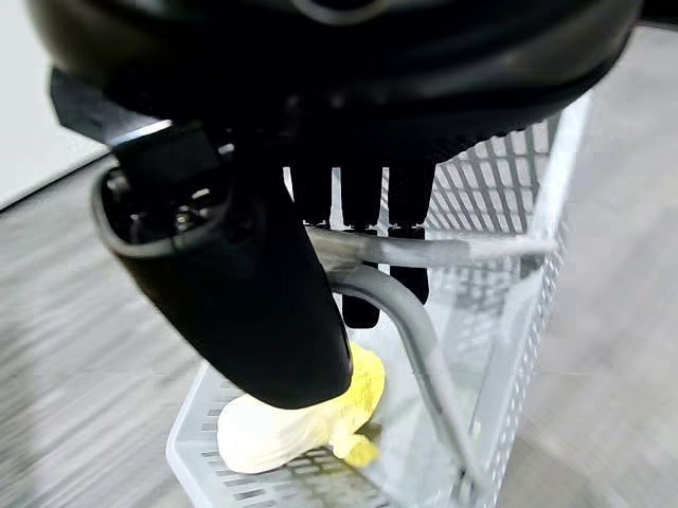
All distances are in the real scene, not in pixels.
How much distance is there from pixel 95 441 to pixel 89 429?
0.049 m

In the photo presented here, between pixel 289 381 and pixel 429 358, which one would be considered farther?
pixel 429 358

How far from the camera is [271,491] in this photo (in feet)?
0.871

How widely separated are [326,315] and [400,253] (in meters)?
0.038

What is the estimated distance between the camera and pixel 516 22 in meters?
0.042

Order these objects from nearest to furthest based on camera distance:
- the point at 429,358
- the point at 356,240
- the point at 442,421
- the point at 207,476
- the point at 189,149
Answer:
the point at 189,149 < the point at 356,240 < the point at 429,358 < the point at 442,421 < the point at 207,476

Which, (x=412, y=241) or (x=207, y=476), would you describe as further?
(x=207, y=476)

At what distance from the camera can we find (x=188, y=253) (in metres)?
0.054

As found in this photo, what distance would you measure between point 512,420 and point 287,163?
23.0 centimetres

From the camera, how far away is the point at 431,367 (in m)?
0.136

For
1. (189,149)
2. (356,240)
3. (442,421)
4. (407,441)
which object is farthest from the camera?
(407,441)

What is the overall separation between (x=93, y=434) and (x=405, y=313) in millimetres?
1044

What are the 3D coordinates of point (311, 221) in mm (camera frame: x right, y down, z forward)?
(-10, -17, 122)

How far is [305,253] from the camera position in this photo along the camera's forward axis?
64mm

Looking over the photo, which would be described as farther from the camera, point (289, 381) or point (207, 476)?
point (207, 476)

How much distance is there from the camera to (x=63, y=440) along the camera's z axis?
2.700 ft

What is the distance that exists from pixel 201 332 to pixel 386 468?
34.0 cm

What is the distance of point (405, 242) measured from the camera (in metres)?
0.099

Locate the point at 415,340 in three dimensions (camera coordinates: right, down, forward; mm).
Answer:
(30, 29, 120)

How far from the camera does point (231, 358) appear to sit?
0.067m

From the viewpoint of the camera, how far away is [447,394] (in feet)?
0.507

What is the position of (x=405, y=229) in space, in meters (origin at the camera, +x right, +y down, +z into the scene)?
(0.035, -0.019, 0.167)

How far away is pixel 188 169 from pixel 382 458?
36.2 centimetres
